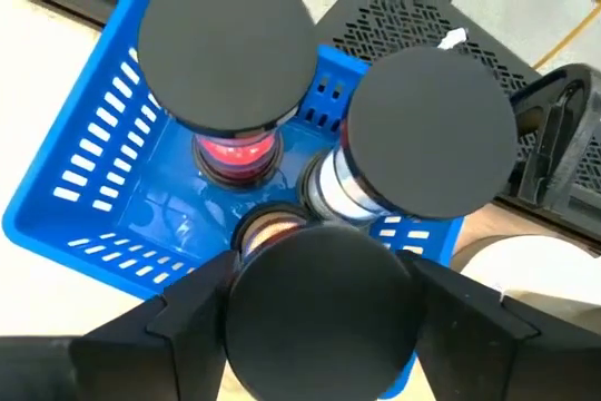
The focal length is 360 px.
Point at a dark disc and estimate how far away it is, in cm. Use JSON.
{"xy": [228, 49], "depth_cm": 9.1}
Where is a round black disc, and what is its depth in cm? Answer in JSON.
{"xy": [431, 127], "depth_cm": 9.2}
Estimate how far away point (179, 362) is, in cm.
6.2
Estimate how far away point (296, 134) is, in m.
0.194
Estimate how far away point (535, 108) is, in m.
0.203
